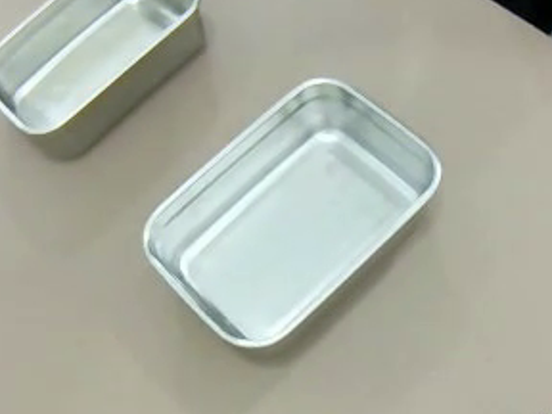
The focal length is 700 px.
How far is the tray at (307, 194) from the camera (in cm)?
48.5
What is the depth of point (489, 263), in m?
0.481
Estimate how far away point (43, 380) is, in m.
0.482
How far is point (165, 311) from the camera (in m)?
0.492
